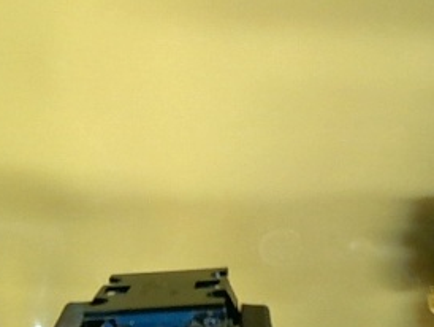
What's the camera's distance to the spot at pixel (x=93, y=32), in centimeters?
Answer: 19.1 centimeters
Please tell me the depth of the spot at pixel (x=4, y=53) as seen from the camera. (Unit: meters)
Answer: 0.192 meters
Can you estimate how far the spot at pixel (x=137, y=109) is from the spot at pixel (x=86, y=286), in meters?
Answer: 0.074 meters
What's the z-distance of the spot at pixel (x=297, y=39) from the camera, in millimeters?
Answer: 195 millimeters
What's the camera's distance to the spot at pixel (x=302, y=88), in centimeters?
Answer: 20.3 centimeters
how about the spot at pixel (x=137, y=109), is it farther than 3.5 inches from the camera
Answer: yes
